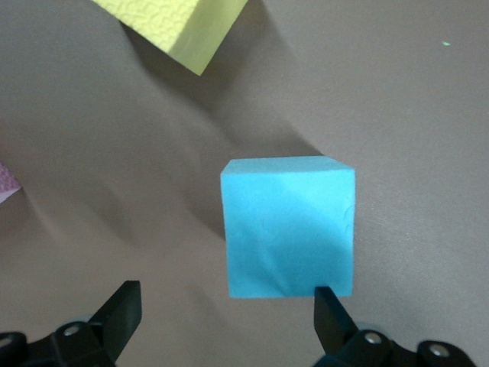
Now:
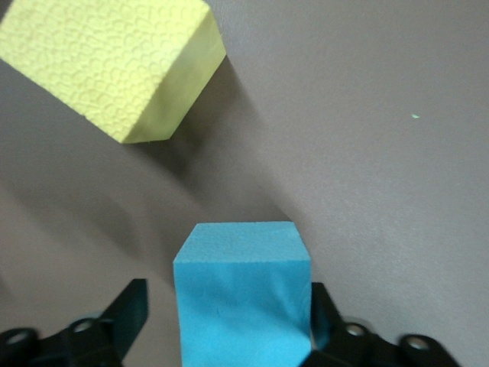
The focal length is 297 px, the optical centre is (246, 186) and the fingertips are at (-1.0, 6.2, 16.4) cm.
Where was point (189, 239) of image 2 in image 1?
[228, 166]
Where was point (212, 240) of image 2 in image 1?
[251, 165]
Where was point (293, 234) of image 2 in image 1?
[329, 160]
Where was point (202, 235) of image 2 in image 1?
[240, 163]
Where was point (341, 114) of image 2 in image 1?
[370, 44]
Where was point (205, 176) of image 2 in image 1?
[235, 111]
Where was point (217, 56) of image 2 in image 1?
out of view
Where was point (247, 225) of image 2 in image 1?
[282, 158]
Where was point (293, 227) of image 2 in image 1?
[326, 158]
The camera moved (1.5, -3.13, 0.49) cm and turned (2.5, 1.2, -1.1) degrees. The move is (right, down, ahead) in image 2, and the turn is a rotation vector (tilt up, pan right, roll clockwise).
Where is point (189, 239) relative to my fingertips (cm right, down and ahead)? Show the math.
In image 1: (228, 166)
Lens distortion: small
With the camera's turn undone = (228, 166) rotated by (-2.5, -1.2, 1.1) degrees = (222, 179)
Parallax in y = 179 - 239 = -60 px
Pixels from centre = 179 - 186 = -7 px
Depth = (focal length × move down - pixels from centre × move ahead) / parallax = (297 × (-3.13) - (-7) × 0.49) / (-60) = (-929.61 - (-3.43)) / (-60) = -926.18 / (-60) = 15.4 cm
Right of the camera = (x - centre x) × depth / focal length = (189 - 246) × 15.4 / 297 = -3.0 cm
Down from the camera = (y - centre y) × depth / focal length = (239 - 186) × 15.4 / 297 = 2.7 cm
From the fingertips = (right, down, depth) - fingertips = (-3.0, 2.7, 15.4) - (-1.0, 6.2, 16.4) = (-2.0, -3.5, -1.0) cm
Is that point where the fingertips would close? no
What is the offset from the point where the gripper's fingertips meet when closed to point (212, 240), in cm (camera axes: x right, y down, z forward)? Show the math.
In image 1: (251, 165)
Lens distortion: small
With the camera's turn undone = (251, 165) rotated by (-2.5, -1.2, 1.1) degrees = (245, 178)
Parallax in y = 178 - 240 = -62 px
Pixels from centre = 178 - 186 = -8 px
Depth = (focal length × move down - pixels from centre × move ahead) / parallax = (297 × (-3.13) - (-8) × 0.49) / (-62) = (-929.61 - (-3.92)) / (-62) = -925.69 / (-62) = 14.9 cm
Right of the camera = (x - centre x) × depth / focal length = (212 - 246) × 14.9 / 297 = -1.7 cm
Down from the camera = (y - centre y) × depth / focal length = (240 - 186) × 14.9 / 297 = 2.7 cm
From the fingertips = (right, down, depth) - fingertips = (-1.7, 2.7, 14.9) - (-1.0, 6.2, 16.4) = (-0.7, -3.5, -1.5) cm
Is that point where the fingertips would close? no
